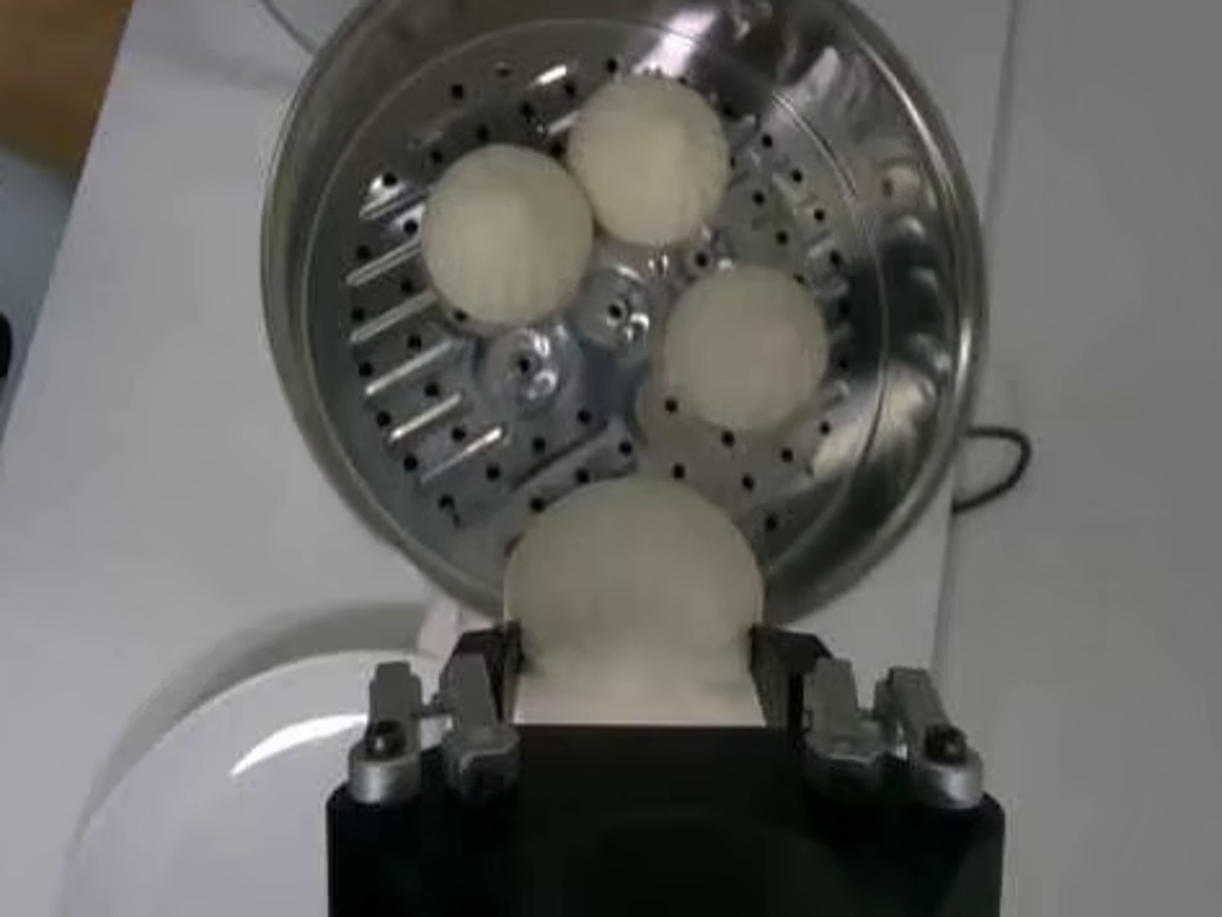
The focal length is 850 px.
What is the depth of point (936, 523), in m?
0.58
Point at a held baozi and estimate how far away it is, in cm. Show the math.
Position in the image: (629, 595)
Edges: (507, 600), (763, 600)
Span in the image = 763 − 507 = 256 px
Real span ≈ 7.2 cm
Depth = focal length × real span / span in the image = 850 × 7.2 / 256 = 23.9 cm
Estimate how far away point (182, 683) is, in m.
0.47
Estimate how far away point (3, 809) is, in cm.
44.9
